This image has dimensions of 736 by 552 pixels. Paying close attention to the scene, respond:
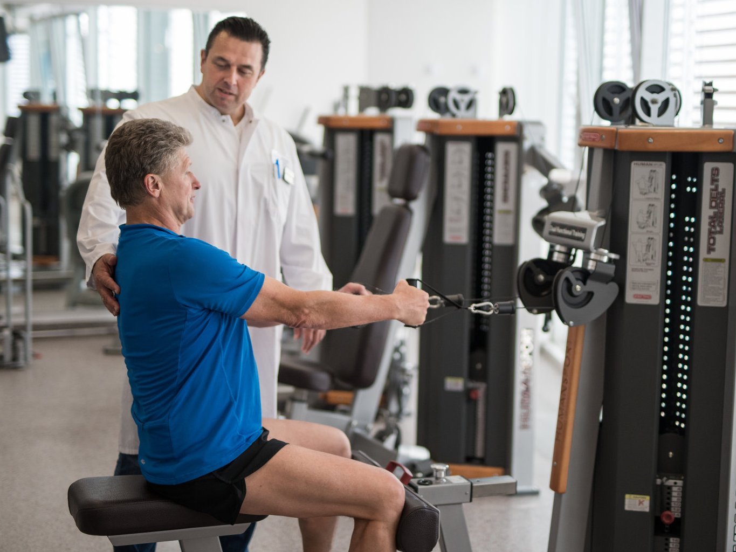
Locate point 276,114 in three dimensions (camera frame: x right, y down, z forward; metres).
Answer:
(-0.76, -1.35, 7.59)

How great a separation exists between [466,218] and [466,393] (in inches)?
28.5

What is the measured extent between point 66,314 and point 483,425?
4179 mm

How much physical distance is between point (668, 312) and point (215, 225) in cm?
130

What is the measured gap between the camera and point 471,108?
3.81m

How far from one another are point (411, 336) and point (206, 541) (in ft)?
14.8

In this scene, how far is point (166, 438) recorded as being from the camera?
2.03m

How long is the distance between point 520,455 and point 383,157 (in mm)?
1662

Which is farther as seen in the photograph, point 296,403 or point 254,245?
point 296,403

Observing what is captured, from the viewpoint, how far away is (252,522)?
217 centimetres

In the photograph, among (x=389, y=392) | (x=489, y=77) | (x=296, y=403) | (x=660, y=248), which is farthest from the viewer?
(x=489, y=77)

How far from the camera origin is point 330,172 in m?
4.73

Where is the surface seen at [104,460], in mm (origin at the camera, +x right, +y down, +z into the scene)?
(-1170, 819, 4058)

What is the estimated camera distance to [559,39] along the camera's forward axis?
6.66 meters

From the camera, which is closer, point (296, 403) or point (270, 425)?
point (270, 425)

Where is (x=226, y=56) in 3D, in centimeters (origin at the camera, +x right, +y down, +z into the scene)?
(-40, -62, 260)

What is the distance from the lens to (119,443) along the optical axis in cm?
259

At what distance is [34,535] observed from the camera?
326 cm

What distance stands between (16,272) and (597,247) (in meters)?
6.60

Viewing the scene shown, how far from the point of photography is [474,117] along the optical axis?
12.5 ft

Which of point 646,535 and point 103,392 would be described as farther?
point 103,392

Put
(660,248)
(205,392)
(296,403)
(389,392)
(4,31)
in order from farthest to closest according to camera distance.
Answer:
(4,31) > (389,392) > (296,403) > (660,248) > (205,392)

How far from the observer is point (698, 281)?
7.73ft
